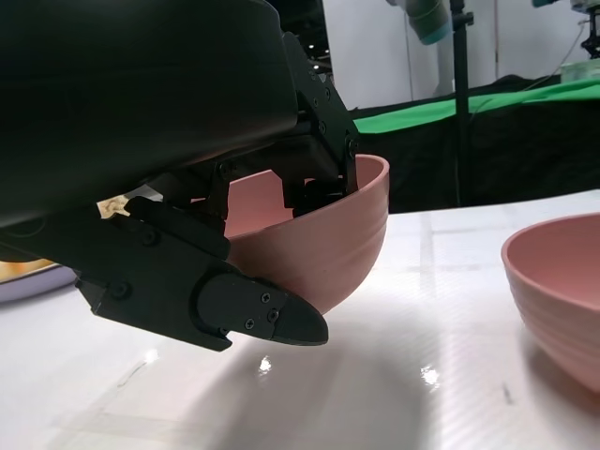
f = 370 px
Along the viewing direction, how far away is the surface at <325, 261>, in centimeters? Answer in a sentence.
In camera coordinates, the surface at <325, 261> has a depth of 12.9 centimeters.
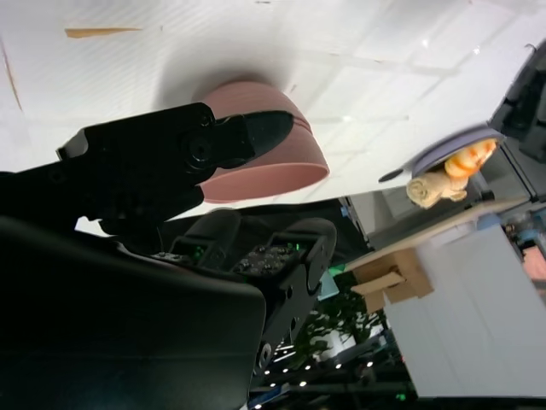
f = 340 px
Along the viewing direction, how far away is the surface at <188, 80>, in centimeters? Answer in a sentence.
In camera coordinates, the surface at <188, 80> has a depth of 28.3 centimeters.
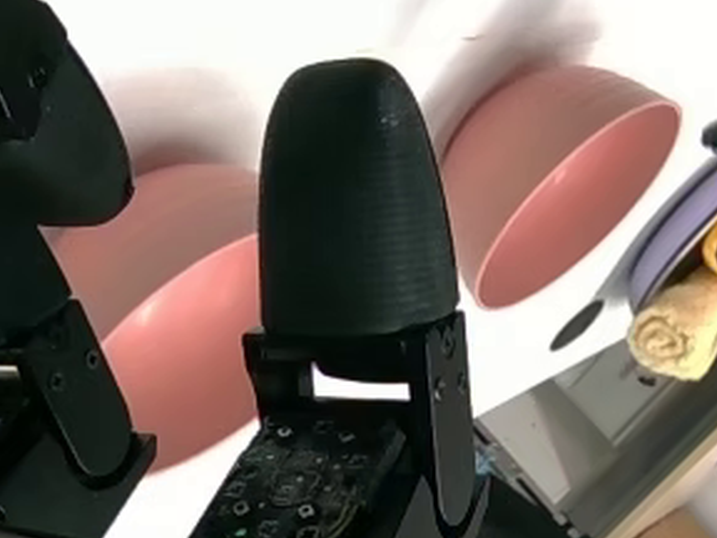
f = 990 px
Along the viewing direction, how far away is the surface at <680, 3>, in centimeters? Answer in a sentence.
In camera coordinates, the surface at <680, 3> has a depth of 51.3 centimeters.
